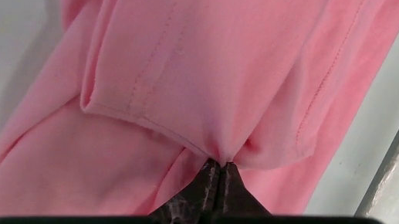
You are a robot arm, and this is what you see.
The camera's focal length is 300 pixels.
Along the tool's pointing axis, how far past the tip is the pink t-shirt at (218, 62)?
That'd be 16 mm.
